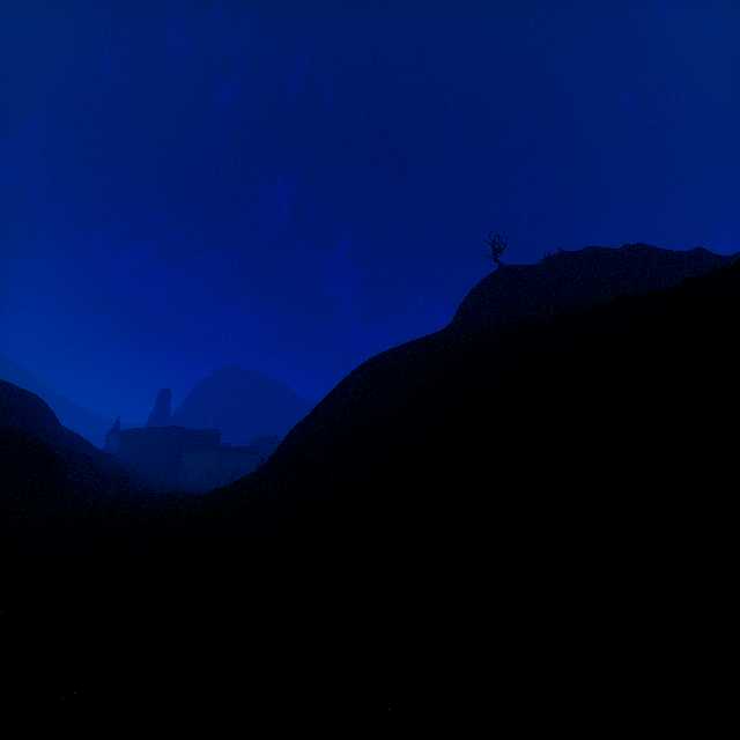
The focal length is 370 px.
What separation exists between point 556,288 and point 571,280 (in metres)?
1.57

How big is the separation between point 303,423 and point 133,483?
2447 cm

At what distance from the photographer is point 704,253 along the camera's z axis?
3048 cm

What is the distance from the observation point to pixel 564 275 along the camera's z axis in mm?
29125

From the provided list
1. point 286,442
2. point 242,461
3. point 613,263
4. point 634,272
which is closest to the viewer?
point 286,442

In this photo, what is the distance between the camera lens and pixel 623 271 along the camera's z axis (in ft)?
92.5

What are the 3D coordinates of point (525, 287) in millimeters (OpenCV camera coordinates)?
(12531, -6661, 29812)

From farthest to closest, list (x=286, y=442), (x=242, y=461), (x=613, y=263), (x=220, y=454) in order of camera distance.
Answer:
(x=242, y=461) → (x=220, y=454) → (x=613, y=263) → (x=286, y=442)

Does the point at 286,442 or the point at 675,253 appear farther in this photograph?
the point at 675,253

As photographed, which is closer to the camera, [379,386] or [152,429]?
[379,386]

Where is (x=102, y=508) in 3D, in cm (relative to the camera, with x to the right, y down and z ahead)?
(-1177, 607, 1627)

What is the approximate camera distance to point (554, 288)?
27938 millimetres

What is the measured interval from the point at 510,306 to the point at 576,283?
4939 millimetres

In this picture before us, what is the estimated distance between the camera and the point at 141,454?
74.1 metres

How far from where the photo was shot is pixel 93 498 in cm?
1948

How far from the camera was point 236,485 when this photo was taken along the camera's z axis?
2008 cm

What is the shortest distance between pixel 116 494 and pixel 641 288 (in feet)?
128

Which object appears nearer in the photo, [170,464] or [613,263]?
[613,263]

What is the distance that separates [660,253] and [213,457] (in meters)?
69.9

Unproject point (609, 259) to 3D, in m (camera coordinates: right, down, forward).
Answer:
(19.43, -8.94, 29.97)

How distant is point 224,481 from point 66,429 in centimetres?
2797

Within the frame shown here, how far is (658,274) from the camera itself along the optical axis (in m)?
26.5

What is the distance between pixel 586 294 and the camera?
2634 cm
